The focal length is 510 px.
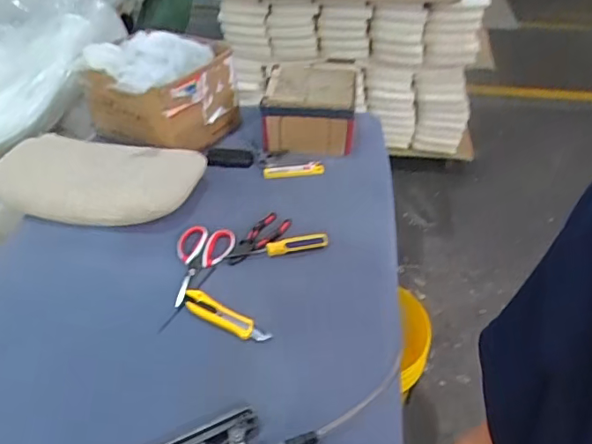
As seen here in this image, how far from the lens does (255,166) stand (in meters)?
1.171

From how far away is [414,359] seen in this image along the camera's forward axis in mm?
1235

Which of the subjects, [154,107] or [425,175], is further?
[425,175]

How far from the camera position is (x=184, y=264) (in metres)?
0.917

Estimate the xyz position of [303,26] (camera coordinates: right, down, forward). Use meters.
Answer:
(0.028, -0.717, 1.856)

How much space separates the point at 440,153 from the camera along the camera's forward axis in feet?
7.379

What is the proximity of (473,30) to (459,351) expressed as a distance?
3.487ft

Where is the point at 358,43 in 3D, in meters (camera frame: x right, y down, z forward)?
(0.219, -0.630, 1.785)

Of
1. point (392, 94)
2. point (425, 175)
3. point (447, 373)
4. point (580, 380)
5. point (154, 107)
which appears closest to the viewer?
point (580, 380)

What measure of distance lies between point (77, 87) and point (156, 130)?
0.826ft

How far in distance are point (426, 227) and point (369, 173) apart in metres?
1.063

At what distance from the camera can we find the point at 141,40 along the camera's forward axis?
1198 mm

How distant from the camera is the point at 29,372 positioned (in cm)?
73.2

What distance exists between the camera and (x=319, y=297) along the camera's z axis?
90.8cm

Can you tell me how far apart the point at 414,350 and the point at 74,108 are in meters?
1.098

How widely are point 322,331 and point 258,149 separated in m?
0.483

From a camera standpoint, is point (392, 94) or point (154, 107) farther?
point (392, 94)

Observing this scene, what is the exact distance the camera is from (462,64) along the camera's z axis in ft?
6.057

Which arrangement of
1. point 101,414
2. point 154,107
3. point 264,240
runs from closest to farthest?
point 101,414
point 264,240
point 154,107

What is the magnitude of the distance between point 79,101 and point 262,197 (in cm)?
64.6

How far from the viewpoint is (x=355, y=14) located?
1.622 metres

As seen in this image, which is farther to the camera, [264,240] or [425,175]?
[425,175]

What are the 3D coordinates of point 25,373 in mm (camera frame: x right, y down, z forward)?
(-391, 218, 730)
